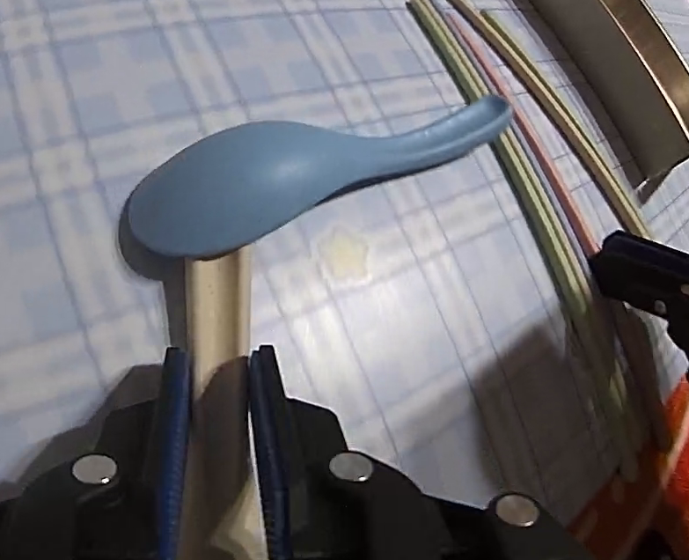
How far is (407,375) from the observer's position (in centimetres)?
16.1

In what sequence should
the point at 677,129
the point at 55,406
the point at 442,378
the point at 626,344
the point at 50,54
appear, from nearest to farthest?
the point at 55,406
the point at 50,54
the point at 442,378
the point at 626,344
the point at 677,129

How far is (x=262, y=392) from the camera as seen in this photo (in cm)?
10.5

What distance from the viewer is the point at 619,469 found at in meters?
0.20

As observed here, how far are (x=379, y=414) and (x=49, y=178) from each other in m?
0.11

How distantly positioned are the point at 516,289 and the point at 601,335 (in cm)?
5.1

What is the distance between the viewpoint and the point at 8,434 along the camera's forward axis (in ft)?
0.34

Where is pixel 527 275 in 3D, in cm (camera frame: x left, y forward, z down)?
(-7.1, 20.0, -0.1)

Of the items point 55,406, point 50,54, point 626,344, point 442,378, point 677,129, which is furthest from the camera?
point 677,129

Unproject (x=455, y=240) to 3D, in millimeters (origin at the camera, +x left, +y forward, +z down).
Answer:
(-39, 186, -13)

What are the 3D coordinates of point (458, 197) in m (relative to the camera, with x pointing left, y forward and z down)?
(-0.042, 0.193, -0.029)

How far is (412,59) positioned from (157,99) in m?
0.11

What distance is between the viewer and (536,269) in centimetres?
20.4

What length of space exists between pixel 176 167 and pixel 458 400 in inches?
4.32

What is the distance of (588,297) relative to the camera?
0.21 meters

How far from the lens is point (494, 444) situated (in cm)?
17.0

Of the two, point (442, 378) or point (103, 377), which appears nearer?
point (103, 377)

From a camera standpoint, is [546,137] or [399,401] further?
[546,137]

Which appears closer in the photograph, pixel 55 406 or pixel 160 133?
pixel 55 406

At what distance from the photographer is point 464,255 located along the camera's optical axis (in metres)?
0.19

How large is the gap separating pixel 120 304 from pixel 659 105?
0.924ft

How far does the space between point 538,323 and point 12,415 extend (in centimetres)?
17.5

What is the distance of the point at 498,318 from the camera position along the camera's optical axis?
186 mm
